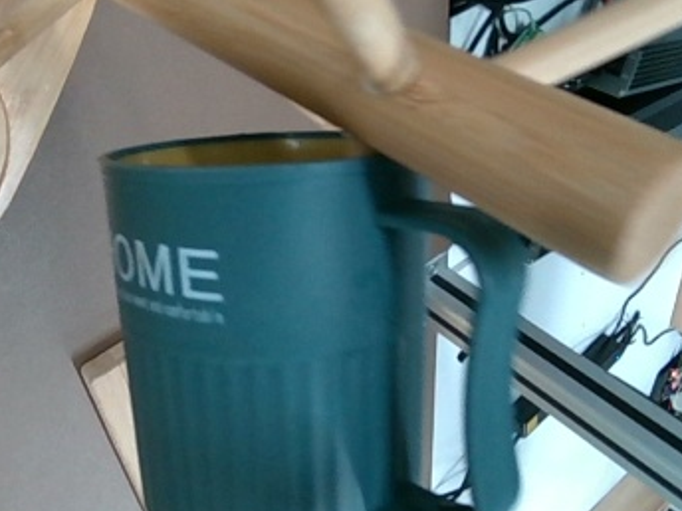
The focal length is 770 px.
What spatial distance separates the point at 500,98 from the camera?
0.454 feet

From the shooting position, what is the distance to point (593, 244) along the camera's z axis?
0.13 meters

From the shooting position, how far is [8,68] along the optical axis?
32.9cm

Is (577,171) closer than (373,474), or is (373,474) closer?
(577,171)

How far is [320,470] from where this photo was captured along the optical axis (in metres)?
0.17

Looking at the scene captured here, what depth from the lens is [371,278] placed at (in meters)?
0.17

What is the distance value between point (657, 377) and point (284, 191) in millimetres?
1489

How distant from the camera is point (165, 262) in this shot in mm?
164

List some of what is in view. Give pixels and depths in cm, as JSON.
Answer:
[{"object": "cup", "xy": [260, 347], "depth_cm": 16.5}]

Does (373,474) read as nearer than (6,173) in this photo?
Yes

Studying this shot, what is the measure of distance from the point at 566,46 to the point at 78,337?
364 millimetres

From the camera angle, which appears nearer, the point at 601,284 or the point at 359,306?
the point at 359,306

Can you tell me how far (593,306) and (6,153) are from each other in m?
0.86

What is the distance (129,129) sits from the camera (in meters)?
0.40

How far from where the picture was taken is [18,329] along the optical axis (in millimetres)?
413

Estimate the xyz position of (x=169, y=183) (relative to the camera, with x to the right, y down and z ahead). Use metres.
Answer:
(-0.036, -0.015, 0.159)

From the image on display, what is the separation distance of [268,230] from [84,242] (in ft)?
0.94

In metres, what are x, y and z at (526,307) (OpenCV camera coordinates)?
(0.206, 0.060, 0.897)
